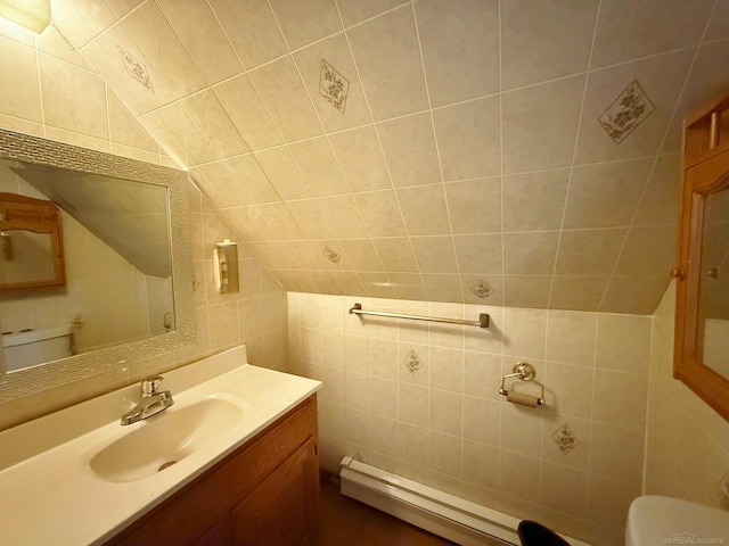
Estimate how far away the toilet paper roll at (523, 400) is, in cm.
116.9
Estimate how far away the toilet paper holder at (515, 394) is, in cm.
118.8
